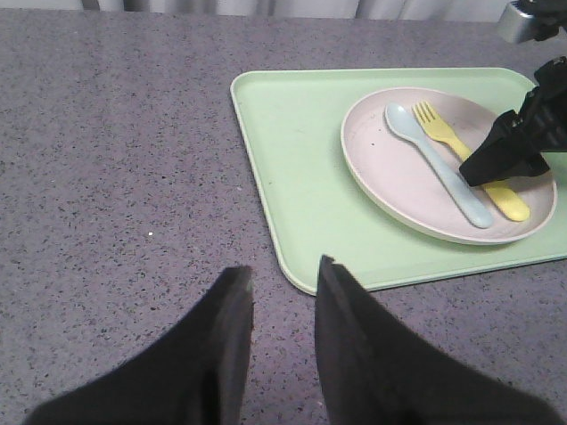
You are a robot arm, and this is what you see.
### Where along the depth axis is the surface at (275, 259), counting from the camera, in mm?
335

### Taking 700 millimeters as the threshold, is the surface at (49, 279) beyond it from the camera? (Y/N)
N

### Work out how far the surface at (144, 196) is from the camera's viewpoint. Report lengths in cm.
35.3

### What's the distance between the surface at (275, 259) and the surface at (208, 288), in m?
0.055

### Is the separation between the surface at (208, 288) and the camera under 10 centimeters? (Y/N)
N

